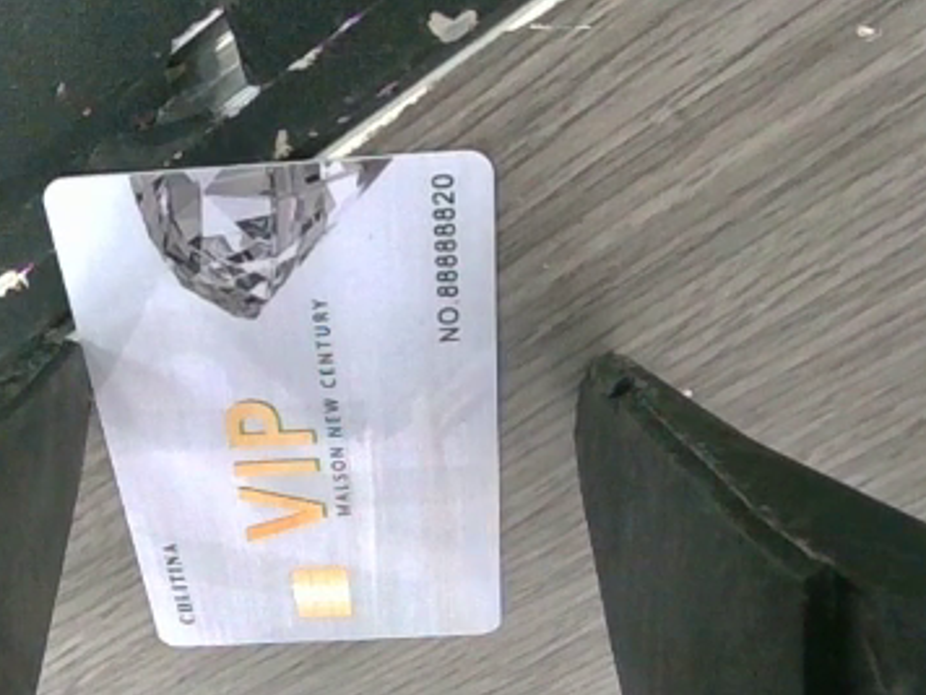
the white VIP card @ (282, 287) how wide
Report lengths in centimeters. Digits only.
5.4
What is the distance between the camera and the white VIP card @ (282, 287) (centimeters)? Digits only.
14.3
